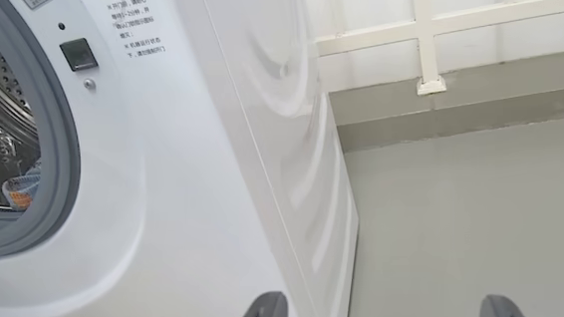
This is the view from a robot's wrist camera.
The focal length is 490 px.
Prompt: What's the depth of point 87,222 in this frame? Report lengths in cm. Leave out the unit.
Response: 49.9

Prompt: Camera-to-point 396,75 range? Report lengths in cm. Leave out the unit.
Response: 123.9

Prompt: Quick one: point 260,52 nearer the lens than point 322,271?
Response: yes

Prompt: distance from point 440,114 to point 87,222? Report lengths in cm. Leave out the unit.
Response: 82.8

